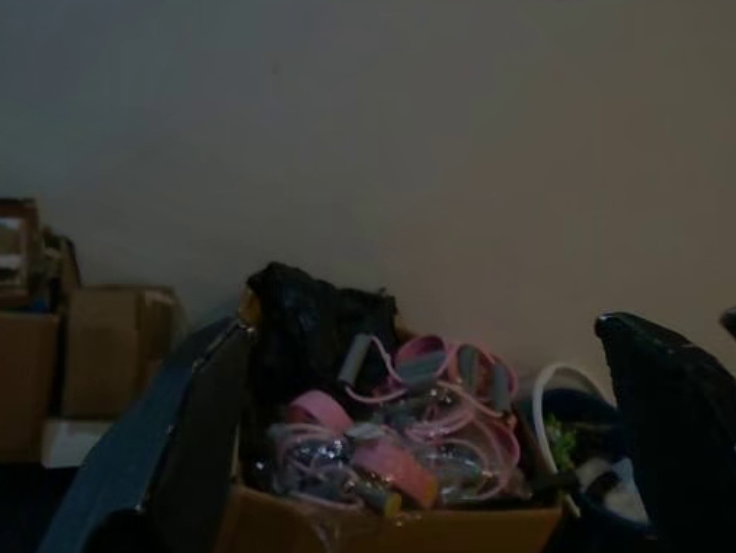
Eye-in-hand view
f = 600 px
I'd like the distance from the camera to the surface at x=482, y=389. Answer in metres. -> Estimated at 1.002 m.
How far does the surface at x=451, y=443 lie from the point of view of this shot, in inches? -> Roughly 36.1 in.
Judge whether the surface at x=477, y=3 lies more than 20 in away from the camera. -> yes
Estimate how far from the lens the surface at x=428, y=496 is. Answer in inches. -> Depth: 31.7 in.
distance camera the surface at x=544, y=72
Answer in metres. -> Approximately 0.937 m.
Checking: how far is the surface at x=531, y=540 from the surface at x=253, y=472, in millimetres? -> I'd say 427 mm.
